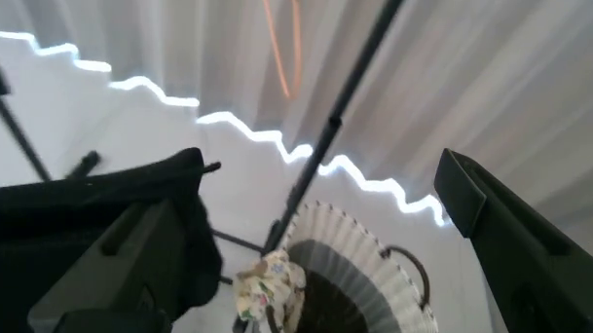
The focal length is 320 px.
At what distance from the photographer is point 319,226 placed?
824 millimetres

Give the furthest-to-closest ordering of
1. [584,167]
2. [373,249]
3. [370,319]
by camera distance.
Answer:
[584,167], [370,319], [373,249]

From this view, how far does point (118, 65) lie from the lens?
1322 mm

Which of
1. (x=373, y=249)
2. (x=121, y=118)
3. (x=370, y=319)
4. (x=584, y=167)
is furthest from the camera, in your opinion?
(x=121, y=118)

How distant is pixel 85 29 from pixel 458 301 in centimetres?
184.3

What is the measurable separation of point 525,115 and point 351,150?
632 millimetres

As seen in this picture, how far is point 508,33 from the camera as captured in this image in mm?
847

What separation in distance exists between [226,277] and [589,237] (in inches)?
48.10

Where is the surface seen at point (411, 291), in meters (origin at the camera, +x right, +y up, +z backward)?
(0.255, -0.279, -0.698)

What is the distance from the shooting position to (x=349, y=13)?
0.898 m

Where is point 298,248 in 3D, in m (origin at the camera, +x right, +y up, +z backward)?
(0.005, -0.227, -0.871)

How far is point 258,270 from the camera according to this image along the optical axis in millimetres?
579

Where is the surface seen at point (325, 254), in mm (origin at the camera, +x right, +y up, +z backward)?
(83, -249, -893)

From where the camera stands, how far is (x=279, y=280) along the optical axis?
57.4cm

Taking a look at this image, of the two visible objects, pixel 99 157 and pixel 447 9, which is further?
pixel 99 157

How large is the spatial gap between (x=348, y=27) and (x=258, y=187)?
26.54 inches

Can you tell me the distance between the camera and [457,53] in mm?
914

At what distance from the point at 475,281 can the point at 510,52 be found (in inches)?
37.00

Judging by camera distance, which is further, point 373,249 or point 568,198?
point 568,198

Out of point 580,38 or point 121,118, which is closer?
point 580,38

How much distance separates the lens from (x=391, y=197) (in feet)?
4.746

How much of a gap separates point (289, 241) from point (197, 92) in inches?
34.11

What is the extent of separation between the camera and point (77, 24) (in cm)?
123.6
